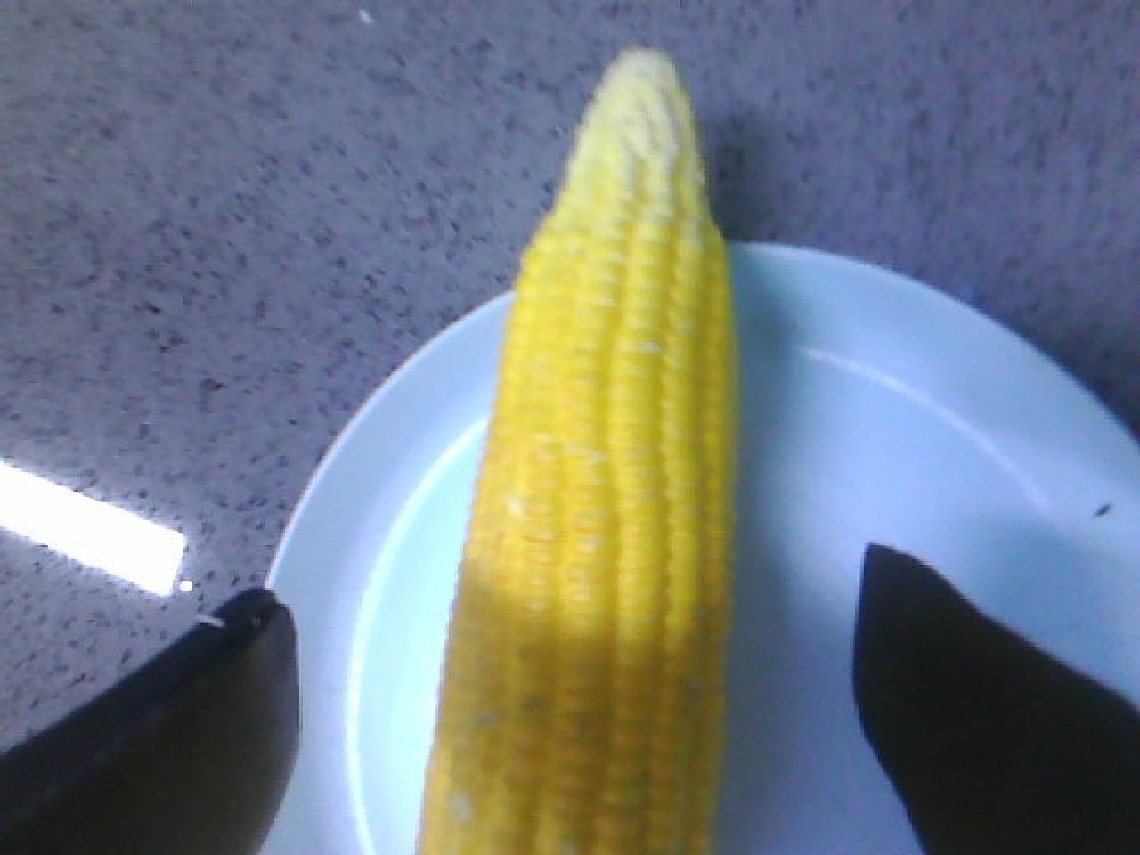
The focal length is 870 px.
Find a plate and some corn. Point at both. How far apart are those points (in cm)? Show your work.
Plate: at (909, 426), depth ≈ 16.6 cm
Corn: at (579, 729), depth ≈ 12.8 cm
Gap across the image ≈ 7.6 cm
Depth gap = 16.6 − 12.8 = 3.8 cm
Distance = √(gap across the image² + depth gap²) = √(7.6² + 3.8²) = 8.5 cm
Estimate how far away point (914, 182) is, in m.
0.180
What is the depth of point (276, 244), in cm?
23.5
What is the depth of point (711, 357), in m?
0.142
